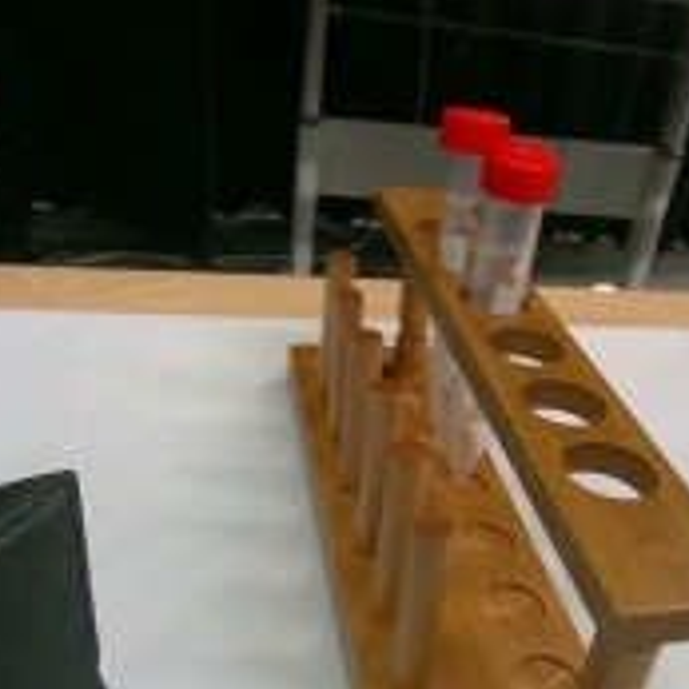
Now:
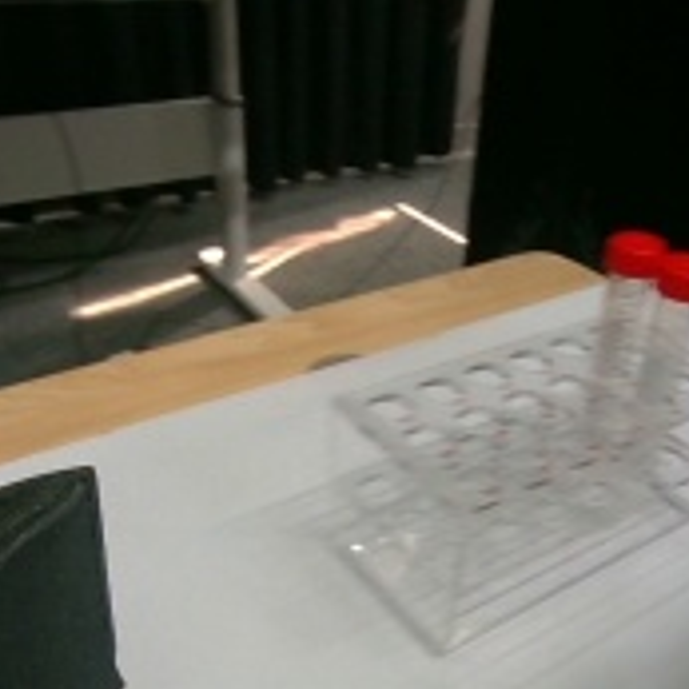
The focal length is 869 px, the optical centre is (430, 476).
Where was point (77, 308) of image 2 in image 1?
hidden
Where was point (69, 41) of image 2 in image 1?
[539, 81]
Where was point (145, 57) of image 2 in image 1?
[596, 106]
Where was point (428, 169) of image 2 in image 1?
out of view
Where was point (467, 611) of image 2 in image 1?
out of view
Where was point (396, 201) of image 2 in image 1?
out of view
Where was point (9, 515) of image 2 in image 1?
on the gripper
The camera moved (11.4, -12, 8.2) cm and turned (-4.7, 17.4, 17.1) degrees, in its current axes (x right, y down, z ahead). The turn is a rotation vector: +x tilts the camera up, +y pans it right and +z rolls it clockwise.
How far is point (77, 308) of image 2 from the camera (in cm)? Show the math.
Match in image 1: hidden, so can't triangulate
Depth by eye: about 175.9 cm
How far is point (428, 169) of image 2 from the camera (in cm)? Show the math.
Match in image 1: out of view, so can't triangulate
Depth by eye: about 261.2 cm
